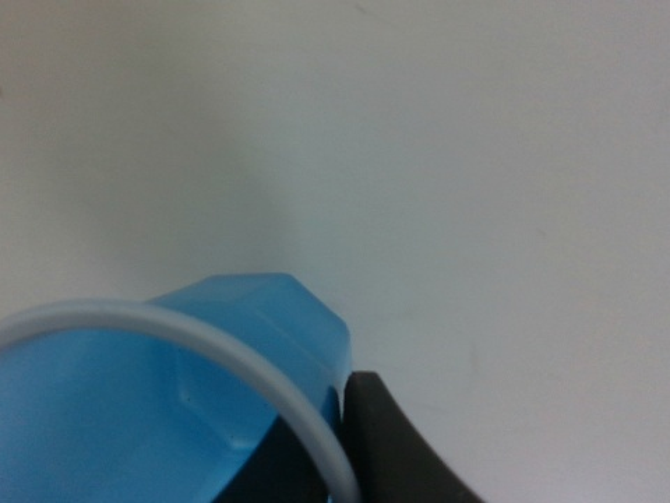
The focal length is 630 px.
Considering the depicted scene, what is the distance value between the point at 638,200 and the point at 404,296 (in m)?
0.074

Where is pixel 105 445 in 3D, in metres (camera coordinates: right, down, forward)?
(-0.059, 0.050, 0.161)

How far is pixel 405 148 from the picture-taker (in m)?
0.190

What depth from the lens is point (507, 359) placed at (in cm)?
19.9

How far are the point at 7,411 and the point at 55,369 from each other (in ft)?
0.050

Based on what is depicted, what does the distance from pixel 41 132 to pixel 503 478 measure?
180mm

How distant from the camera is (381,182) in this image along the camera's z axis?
0.191m

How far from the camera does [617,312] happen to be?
0.646 ft

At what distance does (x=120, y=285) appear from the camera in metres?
0.196

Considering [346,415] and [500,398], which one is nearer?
[346,415]

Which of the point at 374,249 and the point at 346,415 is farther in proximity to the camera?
the point at 374,249

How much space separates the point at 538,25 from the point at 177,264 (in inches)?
5.02

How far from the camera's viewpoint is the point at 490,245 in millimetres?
194

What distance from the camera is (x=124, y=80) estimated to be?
18.7 cm

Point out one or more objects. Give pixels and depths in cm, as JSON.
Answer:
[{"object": "cup", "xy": [134, 405], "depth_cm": 16.8}]

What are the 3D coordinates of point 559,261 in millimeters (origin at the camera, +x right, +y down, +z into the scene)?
(67, 3, 195)

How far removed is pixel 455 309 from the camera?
19.6cm

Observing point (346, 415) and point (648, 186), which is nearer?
point (346, 415)
